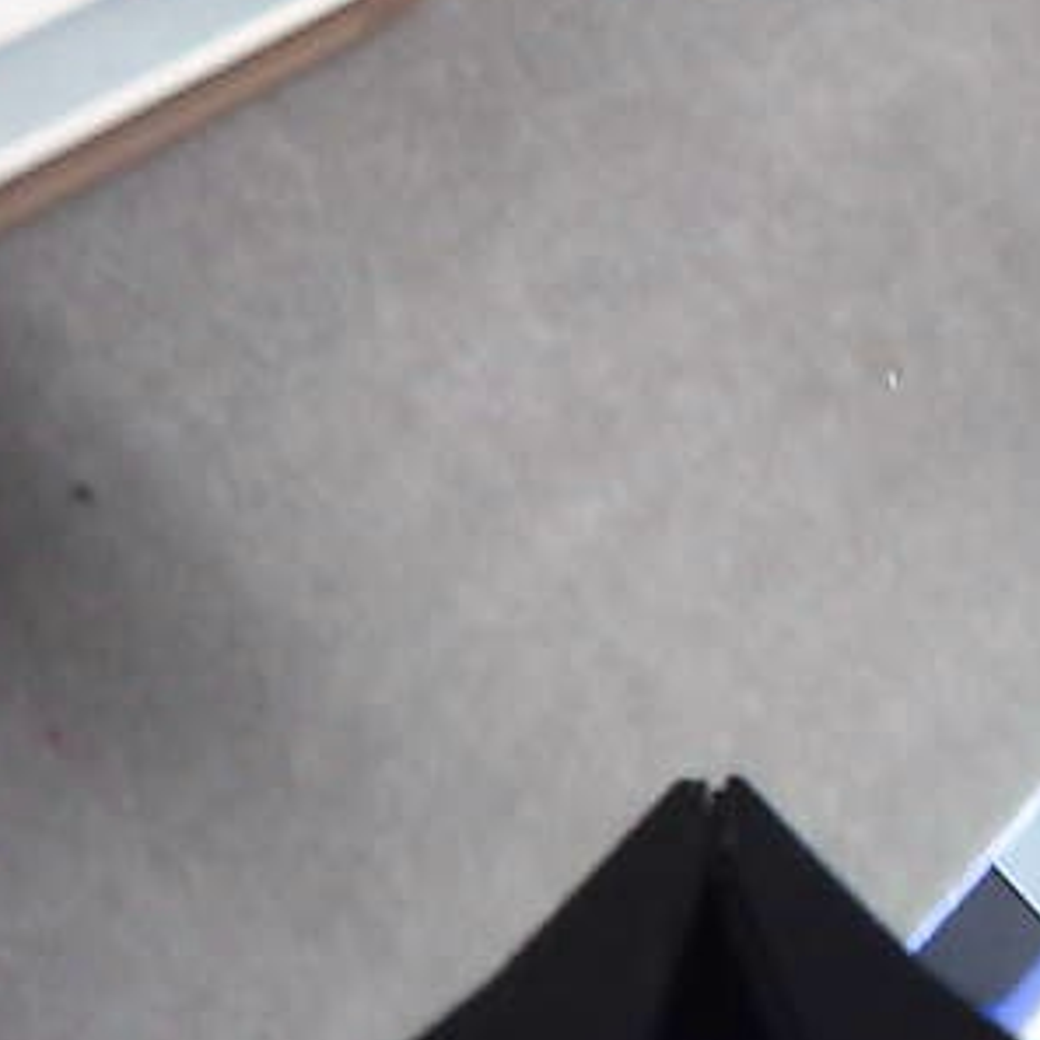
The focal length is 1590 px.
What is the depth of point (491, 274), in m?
0.36
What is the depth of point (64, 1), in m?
0.31
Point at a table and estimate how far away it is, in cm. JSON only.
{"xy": [618, 369], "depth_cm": 36.6}
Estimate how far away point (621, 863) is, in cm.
11.3
